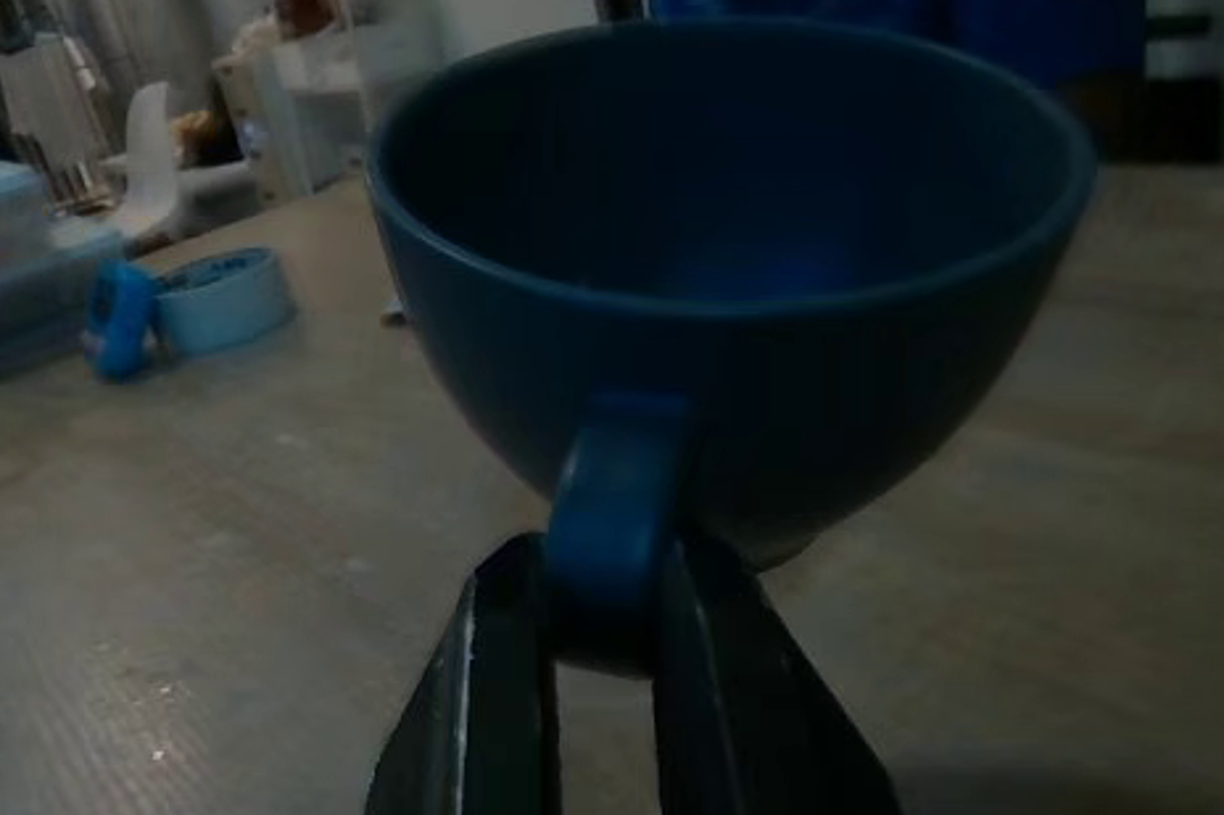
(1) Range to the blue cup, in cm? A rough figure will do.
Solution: Somewhere near 20 centimeters.
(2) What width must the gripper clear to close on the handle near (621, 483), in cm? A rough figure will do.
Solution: My estimate is 1 centimeter.
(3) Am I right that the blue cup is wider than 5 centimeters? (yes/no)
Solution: Yes.
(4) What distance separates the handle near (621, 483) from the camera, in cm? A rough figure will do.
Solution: The camera is 10 centimeters from the handle near (621, 483).
